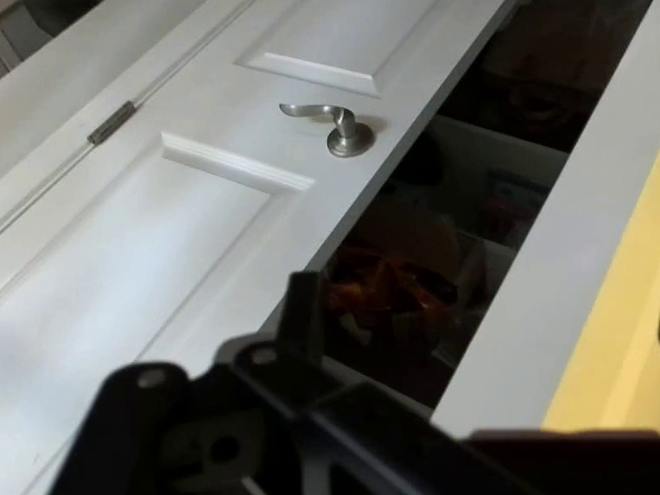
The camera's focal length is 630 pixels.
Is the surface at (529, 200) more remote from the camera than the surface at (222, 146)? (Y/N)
Y
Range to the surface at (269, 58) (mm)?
1117
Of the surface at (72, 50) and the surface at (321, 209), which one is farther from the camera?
surface at (72, 50)
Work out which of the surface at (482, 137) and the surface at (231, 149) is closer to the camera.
surface at (231, 149)
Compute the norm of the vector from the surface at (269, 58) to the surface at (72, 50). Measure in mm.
391
